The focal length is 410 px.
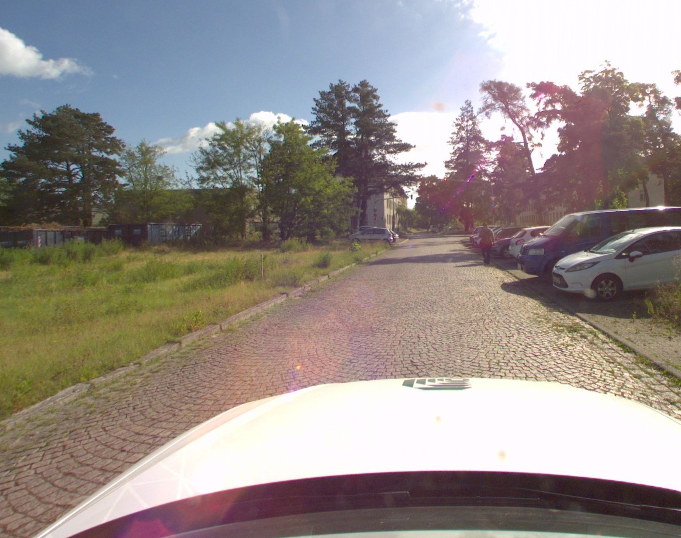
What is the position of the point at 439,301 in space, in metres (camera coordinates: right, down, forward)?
(2.08, 0.66, 8.38)

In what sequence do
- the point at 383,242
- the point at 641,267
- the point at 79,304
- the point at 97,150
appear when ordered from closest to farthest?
the point at 641,267 < the point at 79,304 < the point at 383,242 < the point at 97,150

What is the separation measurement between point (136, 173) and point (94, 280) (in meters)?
56.3

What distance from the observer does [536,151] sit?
152ft

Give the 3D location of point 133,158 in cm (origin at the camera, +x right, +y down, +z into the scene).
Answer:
(-2923, -1639, 6692)

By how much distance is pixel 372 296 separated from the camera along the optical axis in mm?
9326

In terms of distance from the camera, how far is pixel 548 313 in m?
7.00

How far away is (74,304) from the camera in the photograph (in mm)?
9873

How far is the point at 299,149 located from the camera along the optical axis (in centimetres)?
3480

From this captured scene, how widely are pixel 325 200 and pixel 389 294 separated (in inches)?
1050

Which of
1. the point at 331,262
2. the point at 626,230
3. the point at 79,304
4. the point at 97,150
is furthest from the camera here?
the point at 97,150

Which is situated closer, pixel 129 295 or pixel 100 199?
pixel 129 295

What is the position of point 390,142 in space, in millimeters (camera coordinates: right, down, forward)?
(6744, -16531, 53255)

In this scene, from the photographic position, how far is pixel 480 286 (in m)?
10.2

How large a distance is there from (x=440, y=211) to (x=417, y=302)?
67887 mm

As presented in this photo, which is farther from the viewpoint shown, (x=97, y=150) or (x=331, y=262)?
(x=97, y=150)

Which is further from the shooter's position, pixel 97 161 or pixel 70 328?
pixel 97 161

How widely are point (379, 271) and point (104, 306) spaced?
8.01m

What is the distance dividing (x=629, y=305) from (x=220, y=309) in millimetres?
7635

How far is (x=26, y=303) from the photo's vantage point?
33.8 feet

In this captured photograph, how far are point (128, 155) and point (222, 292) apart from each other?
60.7 m

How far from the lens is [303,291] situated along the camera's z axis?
37.8ft

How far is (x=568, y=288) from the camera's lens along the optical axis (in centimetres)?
804
